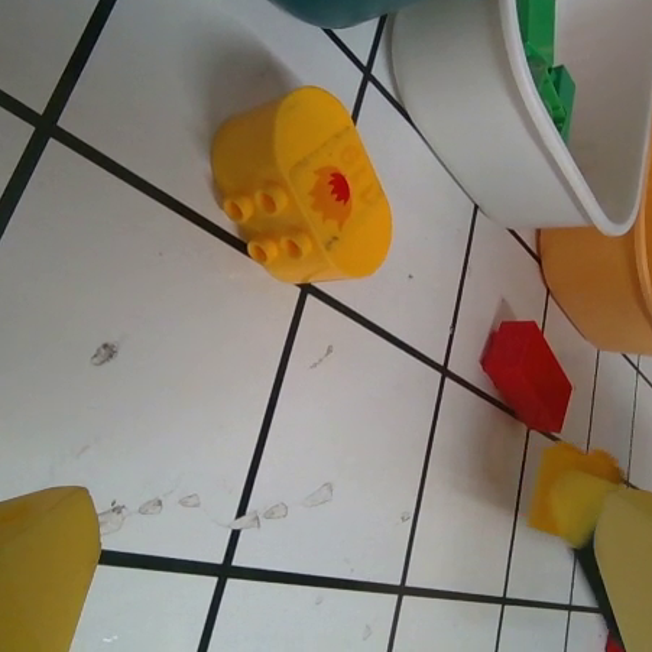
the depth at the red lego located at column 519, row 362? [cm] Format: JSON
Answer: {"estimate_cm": 28.9}
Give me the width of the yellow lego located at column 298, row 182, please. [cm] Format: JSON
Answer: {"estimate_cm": 4.9}
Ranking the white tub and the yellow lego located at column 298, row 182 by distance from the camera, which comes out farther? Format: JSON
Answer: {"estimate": "white tub"}
